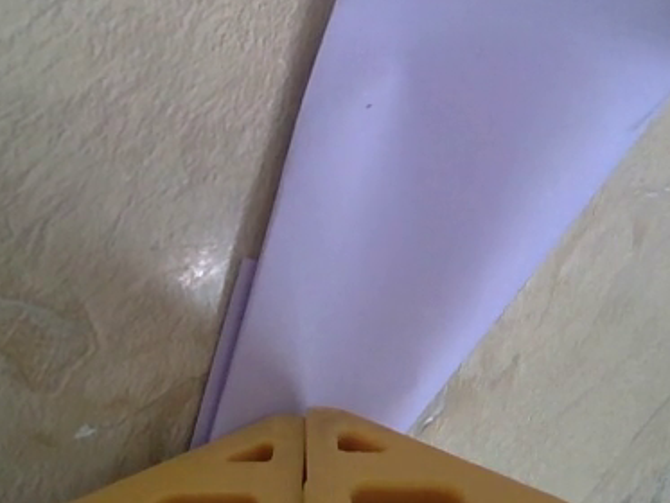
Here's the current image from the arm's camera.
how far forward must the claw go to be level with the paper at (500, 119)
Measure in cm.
About 1.5 cm.
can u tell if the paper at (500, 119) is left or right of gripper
Right.
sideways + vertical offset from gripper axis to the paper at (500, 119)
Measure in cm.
Right by 2.5 cm, up by 4.0 cm.
